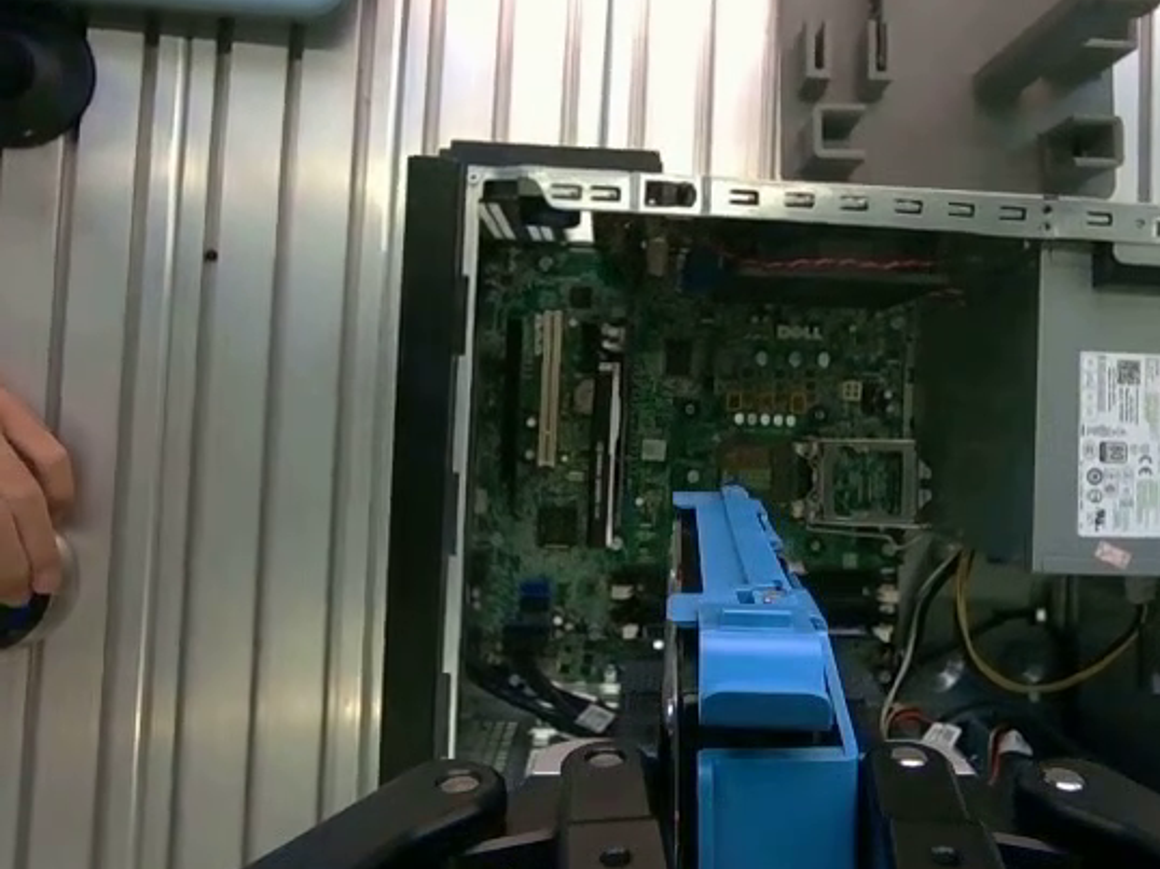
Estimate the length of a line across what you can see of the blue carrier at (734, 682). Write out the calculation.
Real span ≈ 2.9 cm
Edges: (665, 682), (841, 682)
Span in pixels = 841 − 665 = 176 px
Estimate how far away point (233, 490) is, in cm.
48.0
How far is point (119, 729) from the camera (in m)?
0.47
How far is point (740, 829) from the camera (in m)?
0.12
